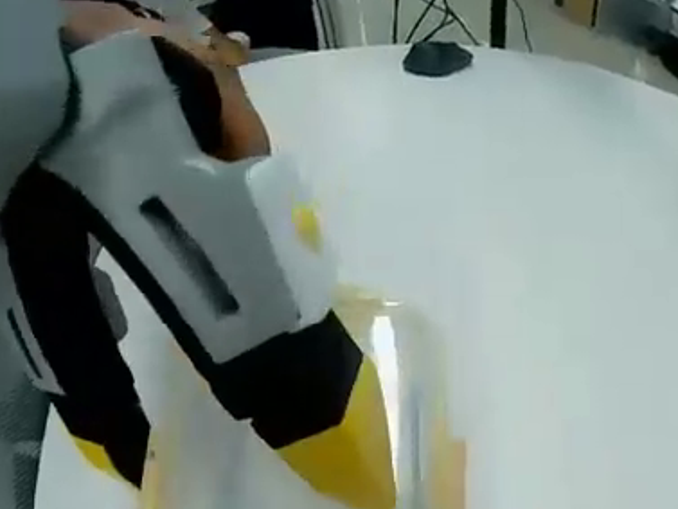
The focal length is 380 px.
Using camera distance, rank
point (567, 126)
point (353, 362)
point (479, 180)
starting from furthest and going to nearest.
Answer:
point (567, 126)
point (479, 180)
point (353, 362)

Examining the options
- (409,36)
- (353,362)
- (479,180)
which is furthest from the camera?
(409,36)

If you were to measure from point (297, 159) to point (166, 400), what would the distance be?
0.23 metres

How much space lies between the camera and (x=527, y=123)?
1.161ft

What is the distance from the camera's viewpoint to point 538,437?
168 mm

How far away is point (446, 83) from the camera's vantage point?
417 millimetres

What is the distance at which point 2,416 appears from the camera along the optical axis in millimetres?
199

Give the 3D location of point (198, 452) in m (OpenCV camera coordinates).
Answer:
(-0.080, 0.110, 0.183)

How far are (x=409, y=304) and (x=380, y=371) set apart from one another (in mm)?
47

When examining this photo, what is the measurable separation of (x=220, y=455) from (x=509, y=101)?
1.457 ft

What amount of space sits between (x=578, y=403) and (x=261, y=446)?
0.605ft

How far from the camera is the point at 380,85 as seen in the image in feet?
1.39

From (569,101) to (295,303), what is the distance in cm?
49.1

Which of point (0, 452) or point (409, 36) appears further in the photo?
point (409, 36)

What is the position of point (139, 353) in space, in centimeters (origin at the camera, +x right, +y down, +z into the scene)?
(-13.8, 6.3, 23.0)

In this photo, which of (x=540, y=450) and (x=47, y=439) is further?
(x=47, y=439)

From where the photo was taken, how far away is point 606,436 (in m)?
0.16

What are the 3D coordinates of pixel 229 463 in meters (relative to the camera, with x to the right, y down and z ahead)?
(-0.060, 0.112, 0.178)

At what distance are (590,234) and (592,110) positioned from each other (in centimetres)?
24.7

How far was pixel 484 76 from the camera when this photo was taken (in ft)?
1.42

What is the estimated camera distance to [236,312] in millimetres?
66

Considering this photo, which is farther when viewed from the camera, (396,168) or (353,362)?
(396,168)

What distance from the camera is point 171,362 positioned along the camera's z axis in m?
0.22
